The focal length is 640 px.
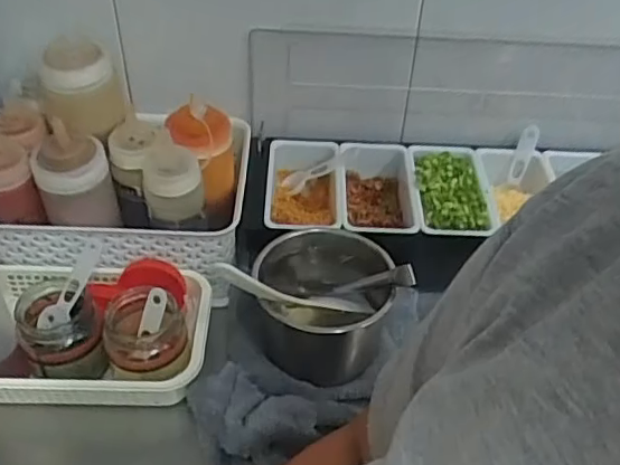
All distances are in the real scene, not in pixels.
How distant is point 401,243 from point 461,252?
6.2 cm

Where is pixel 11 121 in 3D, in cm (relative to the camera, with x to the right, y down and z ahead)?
(-27.9, -10.4, 59.7)

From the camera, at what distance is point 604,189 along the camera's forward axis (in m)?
0.249

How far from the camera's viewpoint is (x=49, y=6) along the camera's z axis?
25.30 inches

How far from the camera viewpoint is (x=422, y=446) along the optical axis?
9.70 inches

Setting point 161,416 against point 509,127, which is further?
point 509,127

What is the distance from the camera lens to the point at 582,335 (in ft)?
0.711

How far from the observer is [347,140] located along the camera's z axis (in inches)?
28.23

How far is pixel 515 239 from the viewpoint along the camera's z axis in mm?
268

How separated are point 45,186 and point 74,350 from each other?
0.143 meters

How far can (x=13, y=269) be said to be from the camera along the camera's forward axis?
60.3cm

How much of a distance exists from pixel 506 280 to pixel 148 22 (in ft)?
1.736

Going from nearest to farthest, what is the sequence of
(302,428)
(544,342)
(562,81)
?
(544,342) < (302,428) < (562,81)

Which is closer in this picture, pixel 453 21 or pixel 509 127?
pixel 453 21

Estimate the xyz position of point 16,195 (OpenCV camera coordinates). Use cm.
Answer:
(-25.8, -3.3, 56.0)

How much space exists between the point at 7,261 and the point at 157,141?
191 millimetres

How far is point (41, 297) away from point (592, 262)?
18.31 inches

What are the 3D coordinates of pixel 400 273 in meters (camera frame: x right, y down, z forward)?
(0.075, 0.034, 0.530)

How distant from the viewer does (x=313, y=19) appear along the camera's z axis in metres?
0.602

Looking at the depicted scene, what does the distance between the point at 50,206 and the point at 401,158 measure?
360mm

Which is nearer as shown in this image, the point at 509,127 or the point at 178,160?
the point at 178,160

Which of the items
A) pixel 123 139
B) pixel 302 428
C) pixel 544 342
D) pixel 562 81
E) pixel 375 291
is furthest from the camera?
pixel 562 81

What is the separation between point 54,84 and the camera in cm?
55.9
